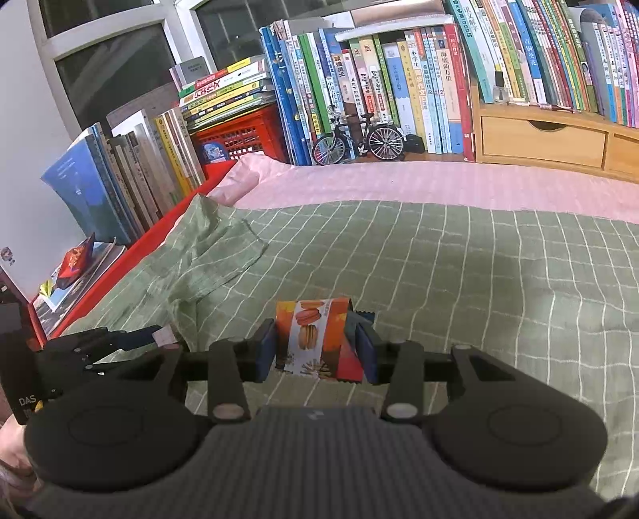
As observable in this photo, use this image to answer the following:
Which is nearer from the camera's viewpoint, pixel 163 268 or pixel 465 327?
pixel 465 327

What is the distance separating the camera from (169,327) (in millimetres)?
285

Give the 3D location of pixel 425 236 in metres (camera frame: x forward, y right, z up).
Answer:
(0.310, 0.121, 0.020)

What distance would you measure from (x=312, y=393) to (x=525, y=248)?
0.25 meters

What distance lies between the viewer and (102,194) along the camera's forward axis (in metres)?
0.41

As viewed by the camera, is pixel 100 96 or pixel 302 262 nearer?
pixel 302 262

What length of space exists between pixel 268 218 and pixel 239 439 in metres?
0.40

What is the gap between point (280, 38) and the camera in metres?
0.41

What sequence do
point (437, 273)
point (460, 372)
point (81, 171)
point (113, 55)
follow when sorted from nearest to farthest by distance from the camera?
point (460, 372) < point (437, 273) < point (81, 171) < point (113, 55)

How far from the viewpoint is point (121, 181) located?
443mm

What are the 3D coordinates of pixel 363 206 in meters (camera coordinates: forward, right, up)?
(0.391, 0.064, 0.064)

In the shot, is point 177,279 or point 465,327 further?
point 177,279

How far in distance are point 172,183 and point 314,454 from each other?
25.05 inches

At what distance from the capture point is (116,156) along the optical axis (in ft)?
1.42

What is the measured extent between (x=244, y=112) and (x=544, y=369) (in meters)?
0.59

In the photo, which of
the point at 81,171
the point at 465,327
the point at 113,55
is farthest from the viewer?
the point at 113,55

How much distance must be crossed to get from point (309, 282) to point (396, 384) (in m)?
0.24

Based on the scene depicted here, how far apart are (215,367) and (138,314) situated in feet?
1.09

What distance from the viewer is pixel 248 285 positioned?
0.33m

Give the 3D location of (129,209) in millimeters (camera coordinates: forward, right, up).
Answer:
(459, -336, 81)

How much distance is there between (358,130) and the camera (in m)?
0.51

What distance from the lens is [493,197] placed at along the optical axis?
331 millimetres

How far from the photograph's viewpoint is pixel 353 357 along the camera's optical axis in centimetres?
12.0
